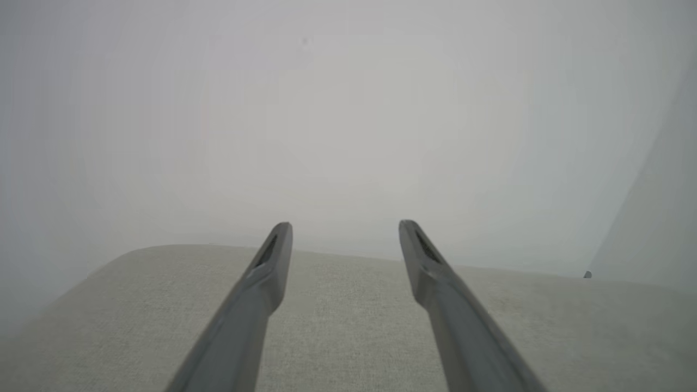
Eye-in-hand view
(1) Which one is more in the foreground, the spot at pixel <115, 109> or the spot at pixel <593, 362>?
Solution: The spot at pixel <593, 362>.
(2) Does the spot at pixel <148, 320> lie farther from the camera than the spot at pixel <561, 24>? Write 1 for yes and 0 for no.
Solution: 0
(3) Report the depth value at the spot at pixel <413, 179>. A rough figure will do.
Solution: About 0.55 m.
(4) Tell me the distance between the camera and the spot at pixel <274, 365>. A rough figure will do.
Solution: About 0.24 m.
